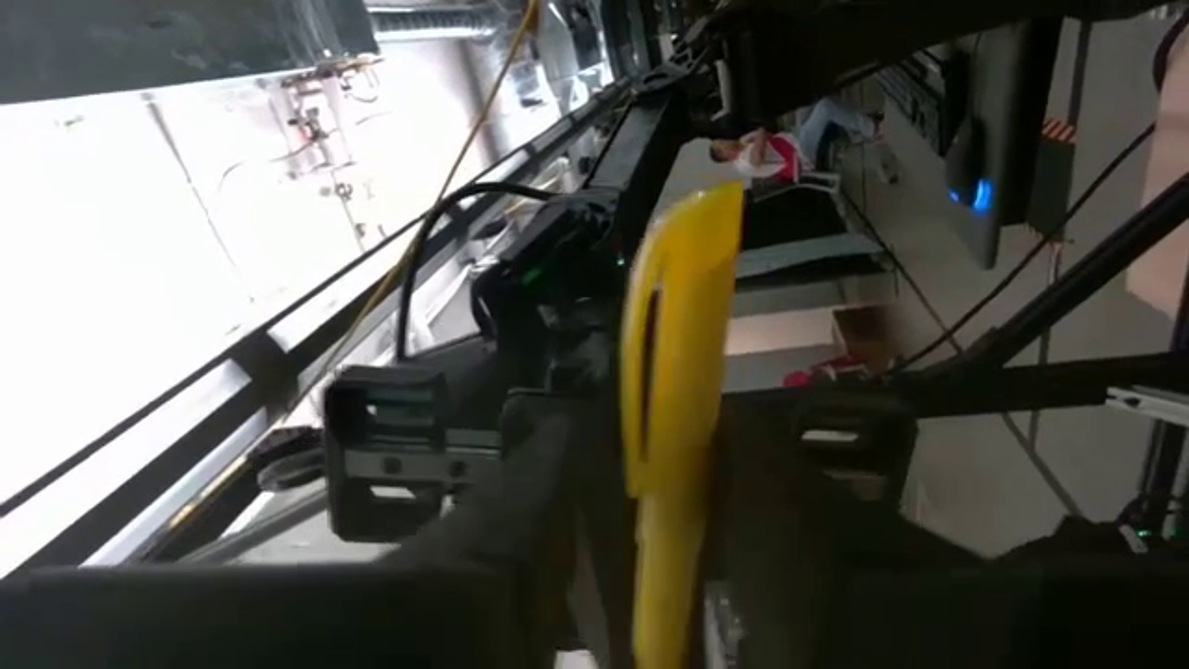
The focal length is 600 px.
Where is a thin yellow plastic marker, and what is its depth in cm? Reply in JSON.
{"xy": [682, 270], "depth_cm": 9.4}
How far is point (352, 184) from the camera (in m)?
2.927
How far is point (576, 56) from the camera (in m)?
5.654
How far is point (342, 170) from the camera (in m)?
2.886
